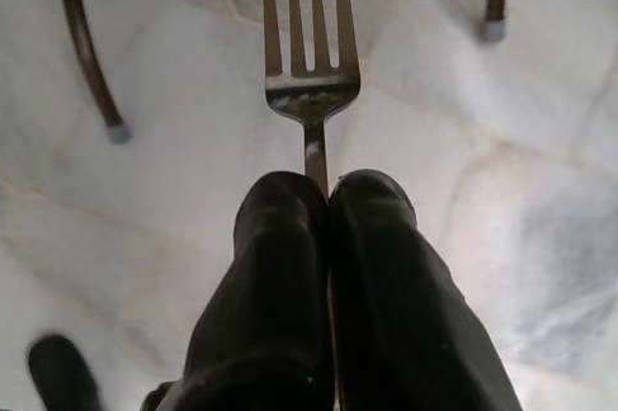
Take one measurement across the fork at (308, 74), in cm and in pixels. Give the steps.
Real size: about 2.2 cm
Endpoints: (265, 75), (359, 73)
Size in the image = sqrt((359 - 265)^2 + (75 - 73)^2) = 94 px
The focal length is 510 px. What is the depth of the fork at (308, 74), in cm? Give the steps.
Distance from the camera = focal length * real size / size in the image = 510 * 2.2 / 94 = 11.9 cm
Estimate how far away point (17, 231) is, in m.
0.615
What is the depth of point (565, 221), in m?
0.574
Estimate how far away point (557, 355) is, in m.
0.580
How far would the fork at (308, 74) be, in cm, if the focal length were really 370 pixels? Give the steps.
Distance from the camera = focal length * real size / size in the image = 370 * 2.2 / 94 = 8.7 cm
